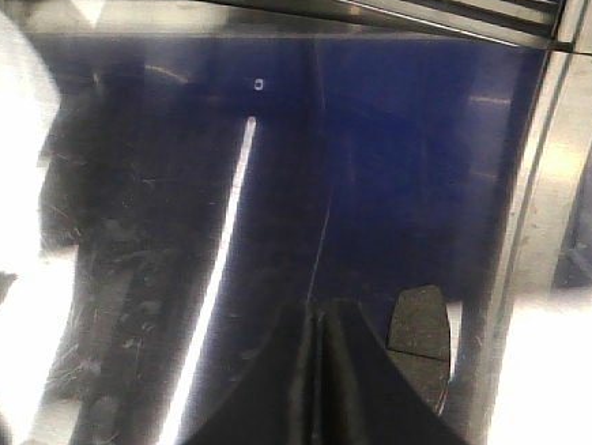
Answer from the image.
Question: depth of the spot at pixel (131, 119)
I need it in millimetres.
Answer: about 522 millimetres

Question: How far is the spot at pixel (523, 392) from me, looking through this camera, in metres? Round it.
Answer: about 0.35 metres

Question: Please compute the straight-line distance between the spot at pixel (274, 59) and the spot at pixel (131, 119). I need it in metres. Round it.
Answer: about 0.14 metres

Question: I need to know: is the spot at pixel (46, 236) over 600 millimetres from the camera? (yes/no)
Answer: no

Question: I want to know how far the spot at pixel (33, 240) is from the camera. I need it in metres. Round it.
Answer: about 0.43 metres

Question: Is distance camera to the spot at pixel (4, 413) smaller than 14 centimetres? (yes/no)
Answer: no

